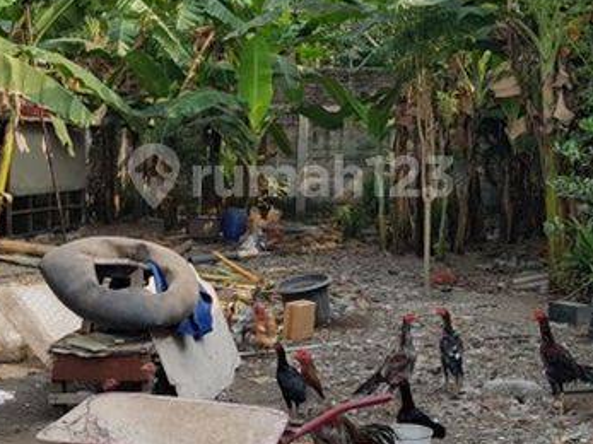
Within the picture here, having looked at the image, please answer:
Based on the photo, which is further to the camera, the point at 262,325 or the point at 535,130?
the point at 535,130

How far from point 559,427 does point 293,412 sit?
174 centimetres

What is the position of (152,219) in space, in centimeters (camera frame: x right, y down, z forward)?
(-282, -5, 1811)

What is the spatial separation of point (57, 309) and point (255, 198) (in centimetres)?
953

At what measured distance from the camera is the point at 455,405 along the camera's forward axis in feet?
21.6

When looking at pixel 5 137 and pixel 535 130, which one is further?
pixel 5 137

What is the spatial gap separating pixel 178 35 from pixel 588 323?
27.7 ft

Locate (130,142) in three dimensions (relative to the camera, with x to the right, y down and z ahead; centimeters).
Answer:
(-329, -158, 1827)

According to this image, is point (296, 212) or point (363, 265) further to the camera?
point (296, 212)

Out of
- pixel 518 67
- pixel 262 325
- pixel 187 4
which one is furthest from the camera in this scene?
pixel 187 4

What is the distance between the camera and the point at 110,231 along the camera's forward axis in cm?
1676

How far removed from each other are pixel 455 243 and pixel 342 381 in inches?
263

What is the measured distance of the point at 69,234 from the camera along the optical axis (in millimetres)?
16131

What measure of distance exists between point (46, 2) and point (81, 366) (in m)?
8.38

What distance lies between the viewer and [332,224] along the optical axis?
53.9ft

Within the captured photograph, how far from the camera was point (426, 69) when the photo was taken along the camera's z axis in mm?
11321

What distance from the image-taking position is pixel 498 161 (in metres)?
14.5

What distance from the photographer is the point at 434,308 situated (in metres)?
10.1

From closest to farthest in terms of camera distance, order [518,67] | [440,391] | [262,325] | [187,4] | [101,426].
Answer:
[101,426]
[440,391]
[262,325]
[518,67]
[187,4]

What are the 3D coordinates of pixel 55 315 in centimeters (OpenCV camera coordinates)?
(-185, 71, 712)

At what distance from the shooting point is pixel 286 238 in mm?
15305

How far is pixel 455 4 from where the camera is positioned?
10.5 meters

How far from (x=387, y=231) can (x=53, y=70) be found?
5.49 metres
